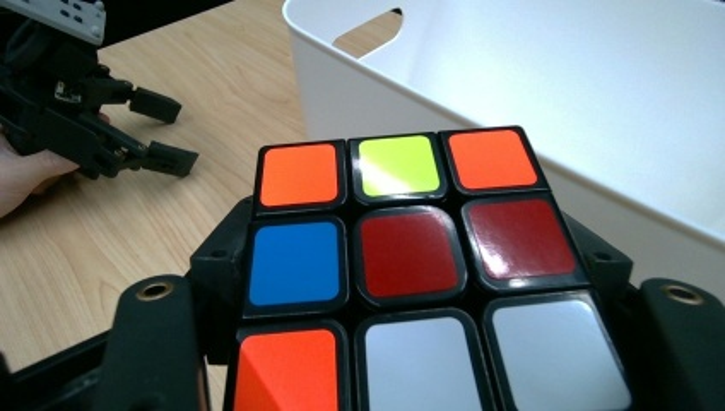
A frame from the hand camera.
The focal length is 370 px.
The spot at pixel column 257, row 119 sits 0.372 m from the camera.
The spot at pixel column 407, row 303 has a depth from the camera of 0.068 m.
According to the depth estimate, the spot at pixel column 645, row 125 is 0.255 m from the camera.
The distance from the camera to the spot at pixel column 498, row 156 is 0.087 m.
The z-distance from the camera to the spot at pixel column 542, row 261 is 0.071 m.
